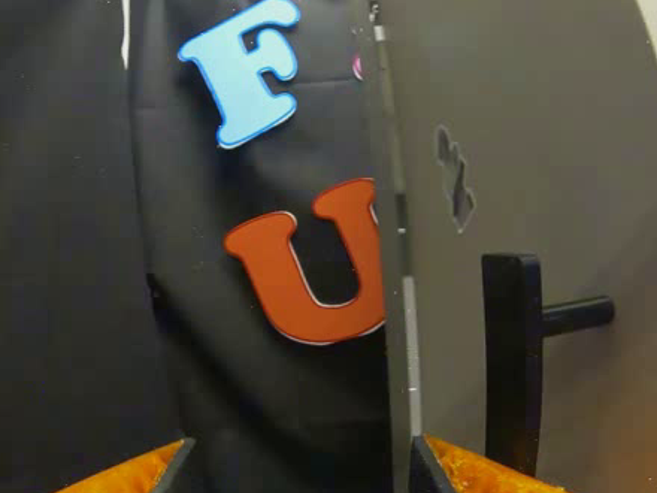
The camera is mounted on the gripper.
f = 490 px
What's the camera depth reading for pixel <132, 428>? ~31.5 in
How far away does pixel <297, 380> sit from the point where this was shot? ~37.9 in
Camera distance of pixel <405, 408>? ~13.5 in
Is pixel <0, 117> less than 40 in out from the lens? Answer yes or no. yes
What depth would a depth sensor at the camera report for pixel <321, 462>? ~38.7 in
At what distance from the camera does pixel <384, 266> appear? ~13.6 in
